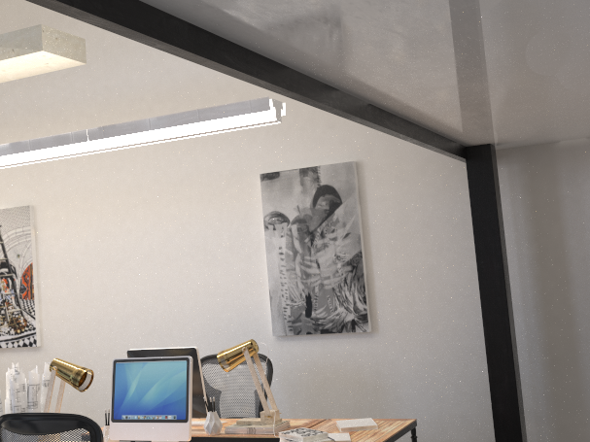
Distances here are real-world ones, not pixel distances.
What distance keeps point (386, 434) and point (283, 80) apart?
2337 mm

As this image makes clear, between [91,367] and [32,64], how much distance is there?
2597 millimetres

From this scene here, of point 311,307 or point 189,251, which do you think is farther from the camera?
point 189,251

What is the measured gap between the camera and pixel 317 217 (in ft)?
20.1

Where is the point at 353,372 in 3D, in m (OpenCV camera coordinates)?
(0.40, 1.05, 6.06)

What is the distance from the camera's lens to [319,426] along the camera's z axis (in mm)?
4861

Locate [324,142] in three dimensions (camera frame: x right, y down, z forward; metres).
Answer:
(0.21, -0.56, 6.18)

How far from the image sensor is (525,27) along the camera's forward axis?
8.76ft

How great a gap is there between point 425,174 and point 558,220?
90 centimetres

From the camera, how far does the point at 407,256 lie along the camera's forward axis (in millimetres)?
5919

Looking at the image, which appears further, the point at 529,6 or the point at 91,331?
the point at 91,331

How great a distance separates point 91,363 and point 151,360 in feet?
8.68

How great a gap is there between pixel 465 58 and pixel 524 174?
276 cm

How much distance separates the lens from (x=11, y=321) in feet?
23.7

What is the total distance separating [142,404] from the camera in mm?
4453

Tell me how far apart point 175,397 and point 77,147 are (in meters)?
1.66

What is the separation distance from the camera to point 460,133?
4812 mm

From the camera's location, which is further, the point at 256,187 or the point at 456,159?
the point at 256,187

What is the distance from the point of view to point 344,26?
2.47 m

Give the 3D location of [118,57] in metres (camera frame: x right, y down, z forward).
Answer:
(-1.44, -1.33, 6.91)

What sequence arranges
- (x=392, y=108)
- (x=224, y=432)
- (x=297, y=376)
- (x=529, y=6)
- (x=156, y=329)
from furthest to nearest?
(x=156, y=329) > (x=297, y=376) > (x=224, y=432) > (x=392, y=108) > (x=529, y=6)

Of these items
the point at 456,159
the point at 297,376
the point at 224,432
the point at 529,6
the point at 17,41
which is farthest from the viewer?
the point at 297,376

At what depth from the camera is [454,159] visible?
580 cm
